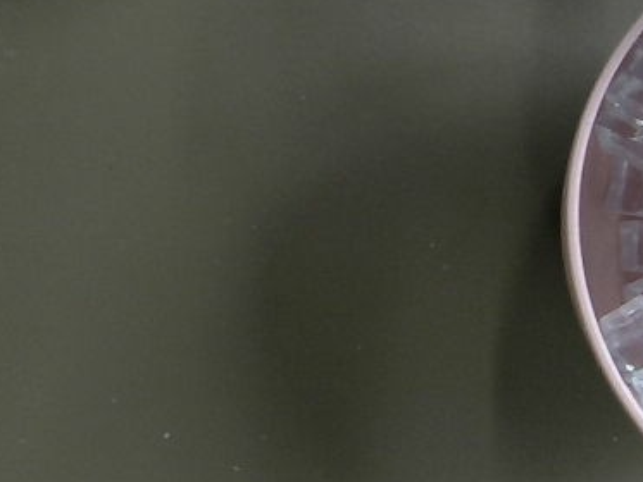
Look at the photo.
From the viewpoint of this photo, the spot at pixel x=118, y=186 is 34.4 cm away.
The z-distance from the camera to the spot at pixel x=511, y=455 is 33.0 cm.
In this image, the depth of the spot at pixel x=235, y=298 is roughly 33.9 cm.
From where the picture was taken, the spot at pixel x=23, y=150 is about 34.7 cm away.
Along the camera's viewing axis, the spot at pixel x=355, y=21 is 34.0 cm out.
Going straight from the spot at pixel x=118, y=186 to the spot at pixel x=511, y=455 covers 19.9 cm.
